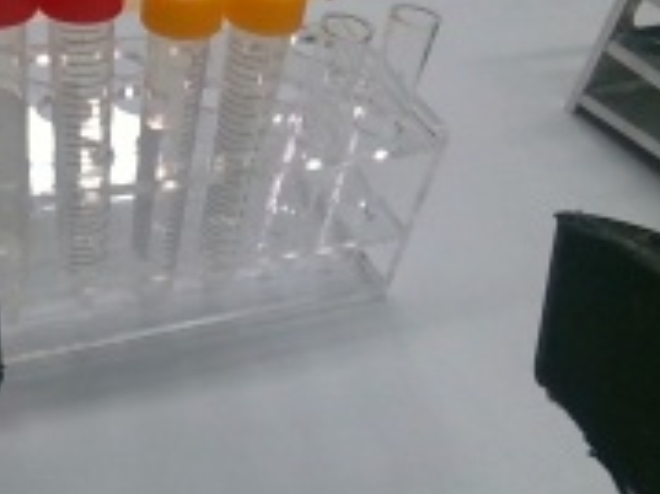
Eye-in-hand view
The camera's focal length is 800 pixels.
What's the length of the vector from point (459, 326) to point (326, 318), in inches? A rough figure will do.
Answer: The segment joining point (459, 326) and point (326, 318) has a length of 2in.
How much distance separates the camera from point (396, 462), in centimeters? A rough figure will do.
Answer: Point (396, 462) is at a depth of 25cm.
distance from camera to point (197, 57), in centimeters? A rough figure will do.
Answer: Point (197, 57) appears at a camera distance of 20cm.
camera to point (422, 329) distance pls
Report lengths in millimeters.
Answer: Point (422, 329) sits 299mm from the camera.
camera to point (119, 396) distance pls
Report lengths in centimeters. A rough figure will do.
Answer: The depth of point (119, 396) is 25cm.
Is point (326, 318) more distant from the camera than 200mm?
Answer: Yes.
